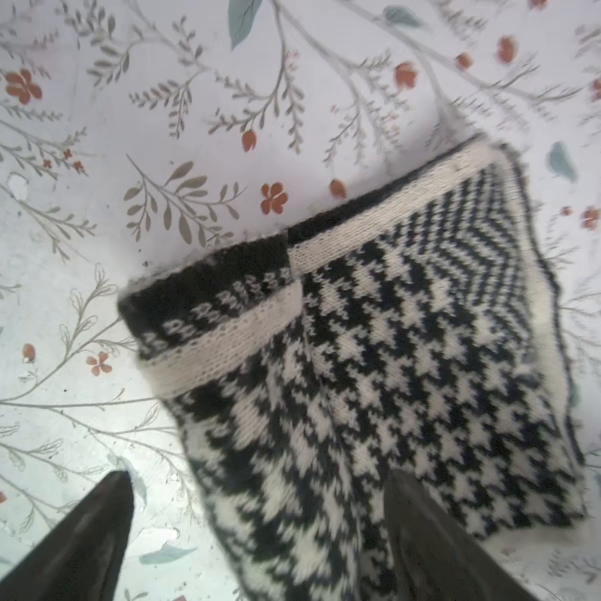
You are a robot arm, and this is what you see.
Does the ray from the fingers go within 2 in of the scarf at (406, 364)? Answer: no
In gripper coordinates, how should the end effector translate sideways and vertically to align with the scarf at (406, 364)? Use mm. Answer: right by 86, then down by 38
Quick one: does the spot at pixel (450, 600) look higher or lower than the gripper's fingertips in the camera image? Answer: lower
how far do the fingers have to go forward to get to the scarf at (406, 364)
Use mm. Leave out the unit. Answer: 103
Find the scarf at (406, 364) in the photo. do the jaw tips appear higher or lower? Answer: lower
